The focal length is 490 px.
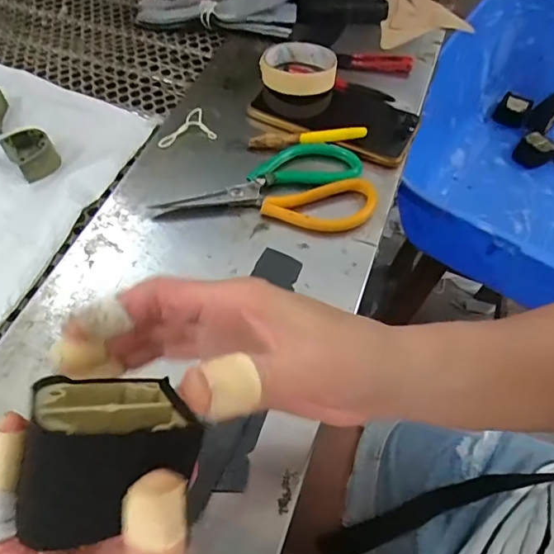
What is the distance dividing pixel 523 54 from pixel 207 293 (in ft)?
3.043

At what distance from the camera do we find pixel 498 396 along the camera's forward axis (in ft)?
0.818

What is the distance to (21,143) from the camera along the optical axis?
0.457m

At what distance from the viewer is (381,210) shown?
44.2 centimetres

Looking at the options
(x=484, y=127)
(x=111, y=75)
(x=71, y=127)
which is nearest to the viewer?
(x=71, y=127)

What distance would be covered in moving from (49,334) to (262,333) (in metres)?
0.222

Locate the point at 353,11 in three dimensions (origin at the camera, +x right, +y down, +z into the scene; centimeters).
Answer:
(9.0, -31.5, 60.4)

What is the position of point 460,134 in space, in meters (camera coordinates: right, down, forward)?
(0.327, -0.255, 0.909)

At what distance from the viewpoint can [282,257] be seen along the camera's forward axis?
0.403 meters

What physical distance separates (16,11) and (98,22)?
11.0cm

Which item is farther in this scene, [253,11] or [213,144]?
[253,11]

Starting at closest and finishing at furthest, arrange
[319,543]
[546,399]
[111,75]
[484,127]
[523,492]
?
[546,399], [523,492], [319,543], [111,75], [484,127]

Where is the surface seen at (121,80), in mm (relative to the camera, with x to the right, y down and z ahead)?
(-174, -220, 552)

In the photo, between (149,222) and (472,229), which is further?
(472,229)

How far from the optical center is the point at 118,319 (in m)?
0.207

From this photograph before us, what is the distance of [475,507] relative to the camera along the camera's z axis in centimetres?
39.9

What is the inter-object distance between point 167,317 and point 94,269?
19.6 centimetres

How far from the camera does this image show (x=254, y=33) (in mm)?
581

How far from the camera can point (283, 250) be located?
406mm

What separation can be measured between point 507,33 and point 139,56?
647 millimetres

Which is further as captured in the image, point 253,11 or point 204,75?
point 253,11

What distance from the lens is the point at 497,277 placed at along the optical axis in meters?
0.648

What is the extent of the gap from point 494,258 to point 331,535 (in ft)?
1.226
